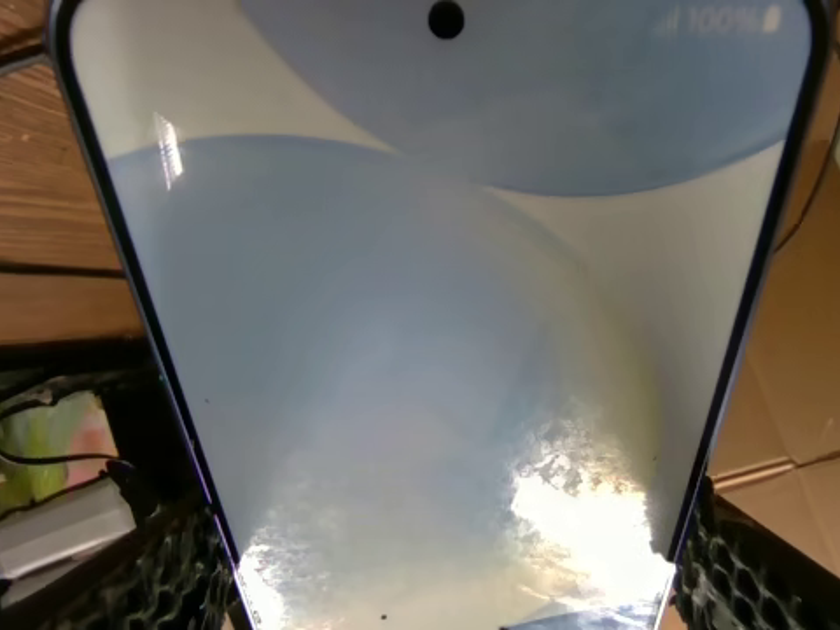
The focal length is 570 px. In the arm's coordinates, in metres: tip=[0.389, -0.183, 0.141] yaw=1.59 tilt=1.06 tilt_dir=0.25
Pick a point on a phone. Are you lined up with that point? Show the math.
Phone: at (443, 193)
Where the gripper would land if lowered vertically: (461, 517)
Offset right in the image ~ 0.014 m, ignoring height (the point only appears left of the landing spot because of the viewpoint)
Offset up in the image ~ 0.037 m
Image right, in the arm's axes = (cos(yaw), sin(yaw)) = (cos(1.59), sin(1.59)) = (-0.019, 1.000)
Image up, in the arm's axes = (-sin(yaw), cos(yaw)) = (-1.000, -0.019)
Move = offset right * image right + offset up * image up = 0.014 * (-0.019, 1.000) + 0.037 * (-1.000, -0.019) = (-0.037, 0.013) m
Goal = tip + move = (0.389, -0.183) + (-0.037, 0.013) = (0.352, -0.170) m
Length of the move = sqrt((-0.037)**2 + 0.013**2) = 0.039 m
Lined up (within 0.02 m)? 0.039 >= 0.02, so no
